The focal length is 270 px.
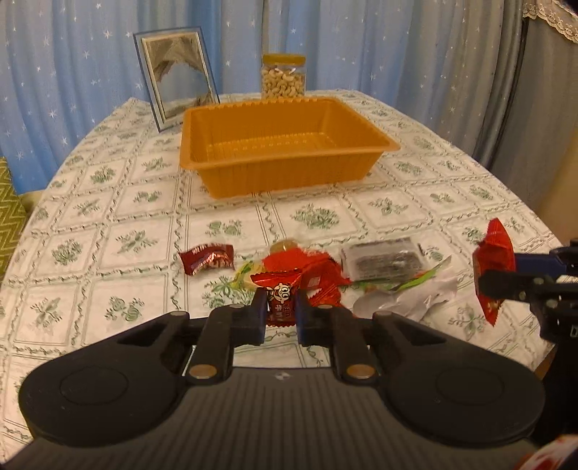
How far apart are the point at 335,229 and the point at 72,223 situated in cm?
34.2

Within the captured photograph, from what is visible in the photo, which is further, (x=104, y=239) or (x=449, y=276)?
(x=104, y=239)

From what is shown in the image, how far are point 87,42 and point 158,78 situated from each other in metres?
0.46

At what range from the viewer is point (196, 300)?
0.22m

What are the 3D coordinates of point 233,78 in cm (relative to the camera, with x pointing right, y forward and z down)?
(-14.8, 72.8, -45.9)

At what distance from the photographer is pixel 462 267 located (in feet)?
0.80

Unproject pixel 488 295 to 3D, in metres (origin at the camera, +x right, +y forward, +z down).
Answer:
(0.139, 0.139, 0.045)

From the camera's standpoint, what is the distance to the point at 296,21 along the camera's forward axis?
69.3cm

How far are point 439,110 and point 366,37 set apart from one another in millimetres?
560

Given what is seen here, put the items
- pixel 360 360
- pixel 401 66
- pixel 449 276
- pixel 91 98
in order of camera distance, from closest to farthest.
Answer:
1. pixel 360 360
2. pixel 449 276
3. pixel 91 98
4. pixel 401 66

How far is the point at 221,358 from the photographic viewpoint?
0.07 metres

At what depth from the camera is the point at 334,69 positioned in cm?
79.1

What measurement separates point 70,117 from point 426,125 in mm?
1362

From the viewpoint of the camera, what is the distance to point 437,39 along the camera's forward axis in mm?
705

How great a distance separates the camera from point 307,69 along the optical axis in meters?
0.81

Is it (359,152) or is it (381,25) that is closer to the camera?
(359,152)

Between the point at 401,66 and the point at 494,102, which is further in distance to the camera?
the point at 494,102

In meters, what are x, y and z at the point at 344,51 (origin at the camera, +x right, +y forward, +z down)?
(0.210, 0.751, -0.596)

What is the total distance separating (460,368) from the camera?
0.172ft

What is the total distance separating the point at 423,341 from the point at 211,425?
6.8 cm

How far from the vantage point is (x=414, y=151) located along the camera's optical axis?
17.87 inches

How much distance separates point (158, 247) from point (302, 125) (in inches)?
13.15

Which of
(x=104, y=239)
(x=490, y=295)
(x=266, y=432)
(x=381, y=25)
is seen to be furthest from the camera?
(x=381, y=25)
